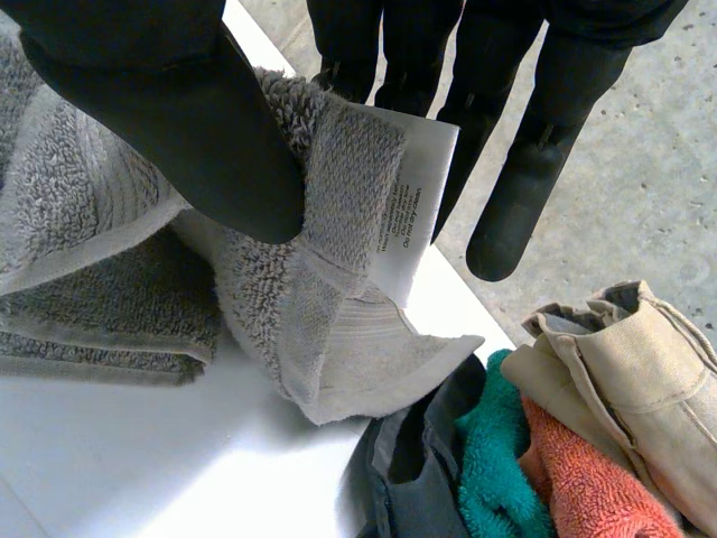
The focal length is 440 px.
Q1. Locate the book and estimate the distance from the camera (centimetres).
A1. Not in this picture.

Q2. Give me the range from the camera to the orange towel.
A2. About 19.8 centimeters.

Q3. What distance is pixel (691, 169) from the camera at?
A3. About 49.3 centimeters.

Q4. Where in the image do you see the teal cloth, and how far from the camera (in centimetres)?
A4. (499, 447), 23.8 centimeters

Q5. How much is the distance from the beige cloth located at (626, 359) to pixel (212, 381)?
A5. About 19.1 centimeters.

